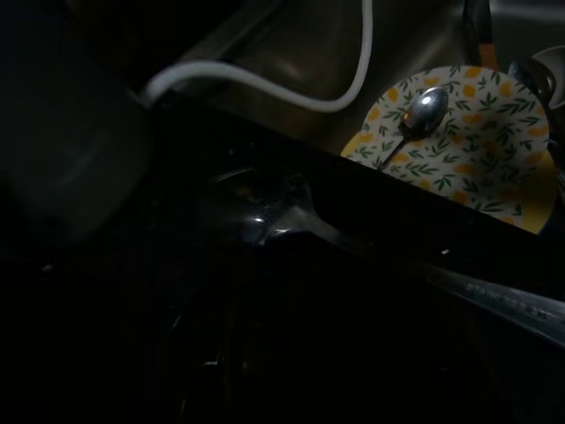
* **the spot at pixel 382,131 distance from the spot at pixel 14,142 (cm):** 35.6
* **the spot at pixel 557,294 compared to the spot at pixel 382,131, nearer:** spot at pixel 557,294
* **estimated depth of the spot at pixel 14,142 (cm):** 12.4
